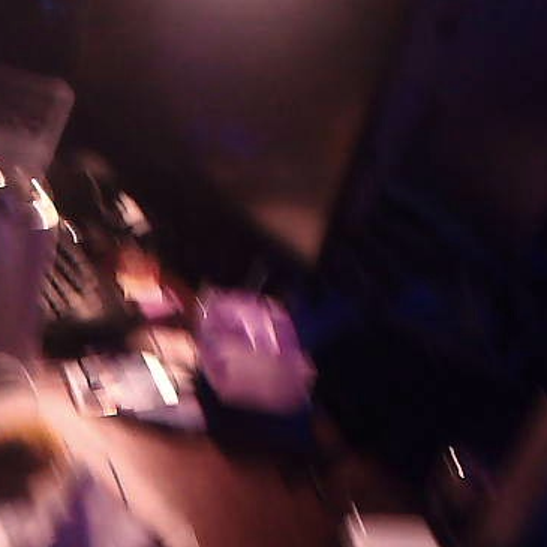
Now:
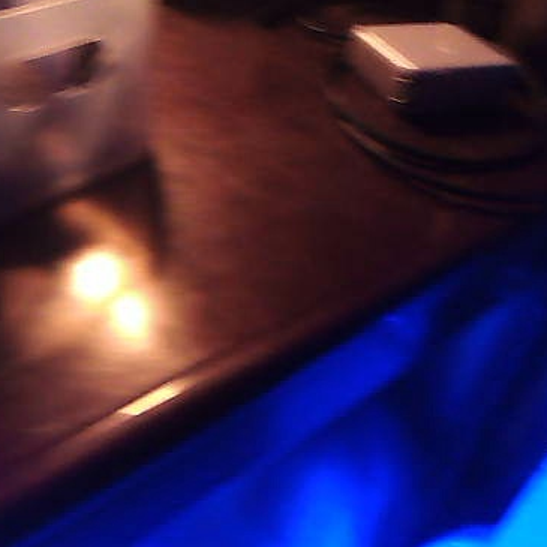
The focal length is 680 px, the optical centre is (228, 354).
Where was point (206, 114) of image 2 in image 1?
out of view
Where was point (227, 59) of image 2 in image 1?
[250, 527]
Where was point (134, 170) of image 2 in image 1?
out of view
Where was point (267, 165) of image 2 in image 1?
out of view
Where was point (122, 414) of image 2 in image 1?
out of view
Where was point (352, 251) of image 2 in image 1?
out of view
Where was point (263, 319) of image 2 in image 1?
out of view
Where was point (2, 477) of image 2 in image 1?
out of view
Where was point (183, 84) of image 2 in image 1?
out of view
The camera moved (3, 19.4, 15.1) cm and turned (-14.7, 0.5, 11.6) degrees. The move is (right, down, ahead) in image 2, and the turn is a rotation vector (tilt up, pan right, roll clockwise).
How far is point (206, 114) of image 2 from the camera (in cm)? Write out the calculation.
Same point in image 1: out of view, so can't triangulate
Estimated depth: about 40.4 cm
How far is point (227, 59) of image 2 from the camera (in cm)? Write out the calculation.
Same point in image 1: (250, 527)
Lens distortion: small
With the camera's turn undone = (250, 527) rotated by (14.7, -0.5, -11.6) degrees = (259, 343)
Parallax in y = 343 - 59 = 284 px
Pixels from centre = 343 - 354 = -11 px
Depth = (focal length * move down - pixels from centre * move ahead) / parallax = (680 * 19.4 - (-11) * 15.1) / 284 = (13192 - (-166.1)) / 284 = 13358.1 / 284 = 47.0 cm
